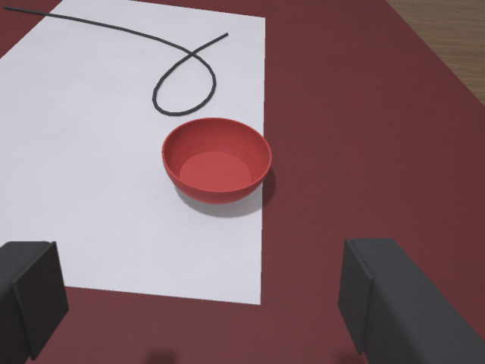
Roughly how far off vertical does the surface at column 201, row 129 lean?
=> 14°
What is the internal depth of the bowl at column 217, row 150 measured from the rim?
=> 2.6 centimetres
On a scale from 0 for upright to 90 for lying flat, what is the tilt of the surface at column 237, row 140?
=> 25°
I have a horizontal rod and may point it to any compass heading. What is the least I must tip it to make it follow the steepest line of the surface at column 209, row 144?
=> 55°
